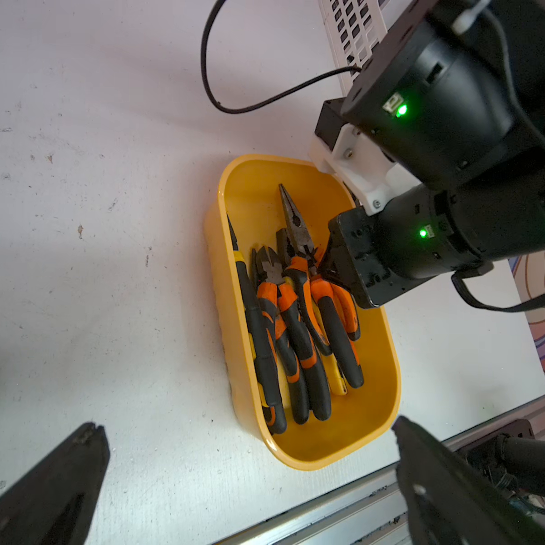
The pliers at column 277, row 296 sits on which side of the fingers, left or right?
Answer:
right
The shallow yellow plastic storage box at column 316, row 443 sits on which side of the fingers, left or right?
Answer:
right
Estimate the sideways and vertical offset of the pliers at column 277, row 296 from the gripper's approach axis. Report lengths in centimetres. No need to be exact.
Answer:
3 centimetres right; 7 centimetres down
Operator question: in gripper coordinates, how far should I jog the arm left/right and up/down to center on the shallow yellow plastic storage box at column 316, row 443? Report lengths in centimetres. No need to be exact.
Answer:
6 centimetres right; 15 centimetres down
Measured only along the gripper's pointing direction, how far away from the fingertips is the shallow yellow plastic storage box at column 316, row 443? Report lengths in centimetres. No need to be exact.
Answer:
about 10 centimetres
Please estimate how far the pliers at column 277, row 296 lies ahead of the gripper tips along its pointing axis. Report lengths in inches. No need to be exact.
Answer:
about 7 inches
